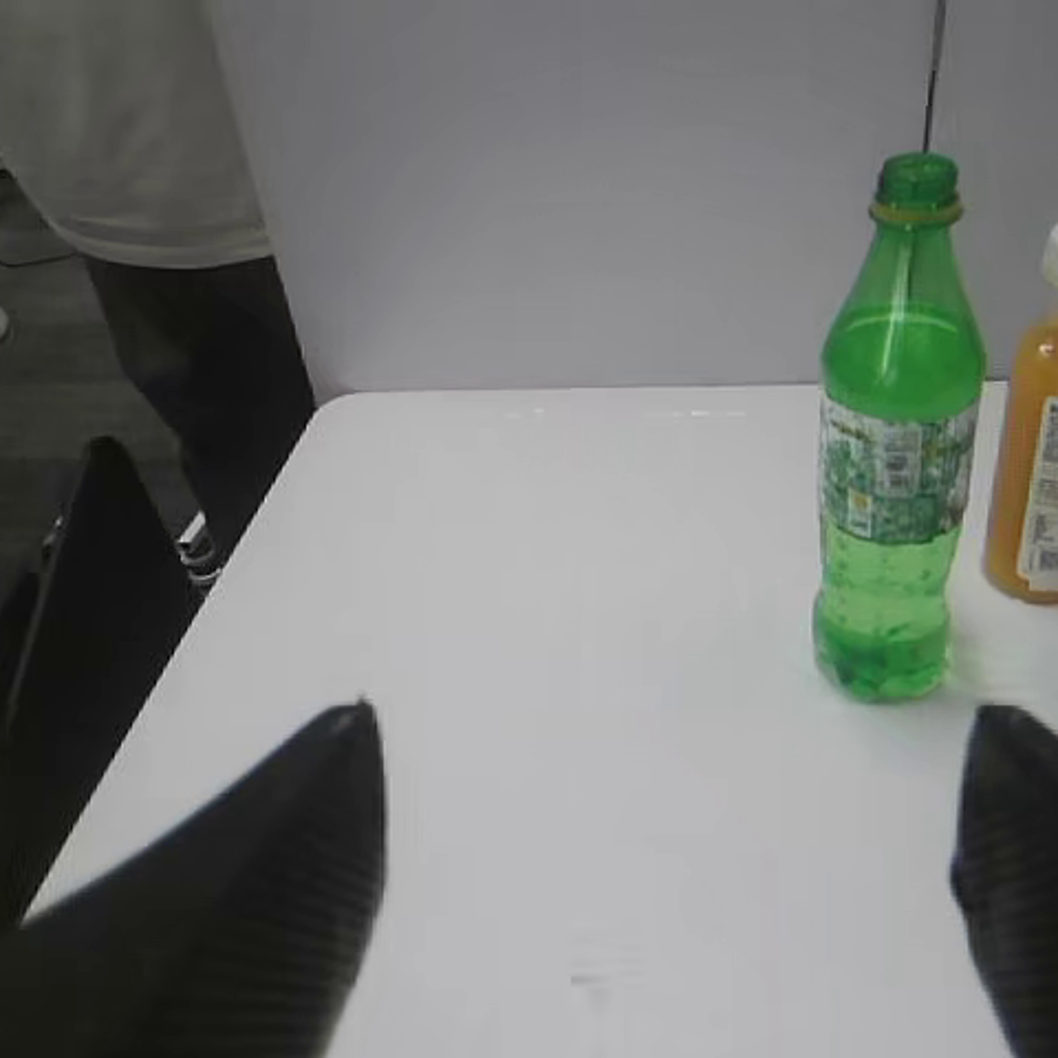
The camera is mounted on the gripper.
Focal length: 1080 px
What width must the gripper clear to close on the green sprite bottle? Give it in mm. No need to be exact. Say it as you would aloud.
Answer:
Fifty-five millimetres.
